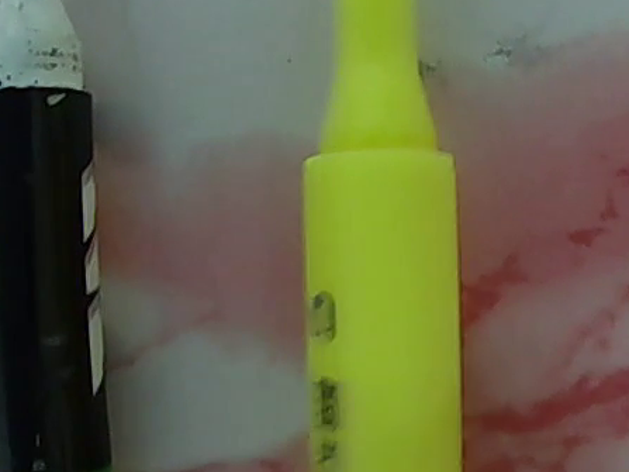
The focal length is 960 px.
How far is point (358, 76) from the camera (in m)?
0.092
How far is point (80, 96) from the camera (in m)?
0.102
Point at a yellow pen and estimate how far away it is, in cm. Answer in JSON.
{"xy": [379, 188], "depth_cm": 8.9}
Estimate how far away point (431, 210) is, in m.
0.090
